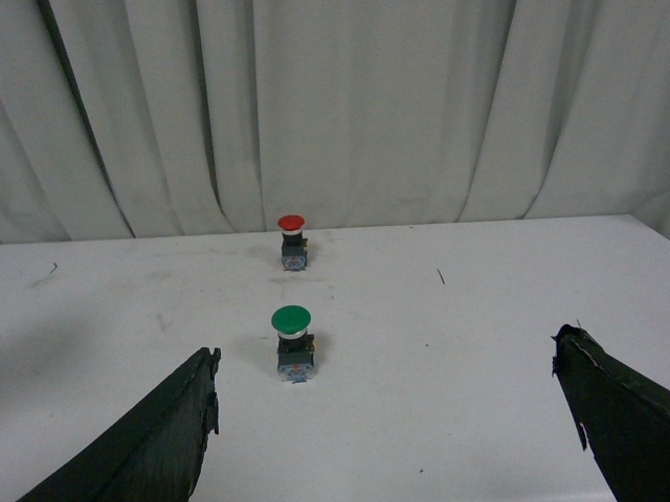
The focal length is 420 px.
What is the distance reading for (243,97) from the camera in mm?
580

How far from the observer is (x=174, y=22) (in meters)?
0.520

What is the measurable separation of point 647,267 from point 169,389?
706 millimetres

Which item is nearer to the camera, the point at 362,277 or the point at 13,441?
the point at 13,441

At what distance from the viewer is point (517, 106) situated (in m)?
0.607

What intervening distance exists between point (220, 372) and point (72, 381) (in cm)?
16.0

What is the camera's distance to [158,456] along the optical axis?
74mm

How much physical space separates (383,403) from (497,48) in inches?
19.54

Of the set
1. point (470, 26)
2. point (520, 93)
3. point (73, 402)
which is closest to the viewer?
point (73, 402)

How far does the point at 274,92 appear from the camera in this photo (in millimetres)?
574

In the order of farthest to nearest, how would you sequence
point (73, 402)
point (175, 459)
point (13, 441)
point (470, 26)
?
point (470, 26)
point (73, 402)
point (13, 441)
point (175, 459)

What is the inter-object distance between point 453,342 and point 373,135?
0.323 metres

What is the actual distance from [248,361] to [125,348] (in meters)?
0.153

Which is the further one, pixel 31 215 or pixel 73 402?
pixel 31 215

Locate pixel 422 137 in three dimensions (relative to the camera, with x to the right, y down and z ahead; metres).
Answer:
(0.130, -0.179, 0.625)

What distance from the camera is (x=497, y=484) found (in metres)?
0.337

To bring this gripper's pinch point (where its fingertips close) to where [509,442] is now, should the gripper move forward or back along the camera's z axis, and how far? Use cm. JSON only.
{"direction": "forward", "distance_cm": 26.8}

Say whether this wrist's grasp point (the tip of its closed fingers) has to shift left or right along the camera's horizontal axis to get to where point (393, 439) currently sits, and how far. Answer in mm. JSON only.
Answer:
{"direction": "right", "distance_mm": 44}

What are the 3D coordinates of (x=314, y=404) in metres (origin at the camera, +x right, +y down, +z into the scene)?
(-0.021, 0.147, 0.412)

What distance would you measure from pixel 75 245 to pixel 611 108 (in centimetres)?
88.3

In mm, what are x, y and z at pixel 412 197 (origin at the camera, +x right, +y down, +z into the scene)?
(127, -98, 689)

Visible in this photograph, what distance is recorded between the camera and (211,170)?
647 millimetres

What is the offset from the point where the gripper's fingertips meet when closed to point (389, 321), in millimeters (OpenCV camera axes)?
(59, 58, 413)

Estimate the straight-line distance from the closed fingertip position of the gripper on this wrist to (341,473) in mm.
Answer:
297

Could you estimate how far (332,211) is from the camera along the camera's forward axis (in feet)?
2.297

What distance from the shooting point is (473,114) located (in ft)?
2.026

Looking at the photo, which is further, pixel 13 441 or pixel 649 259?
pixel 649 259
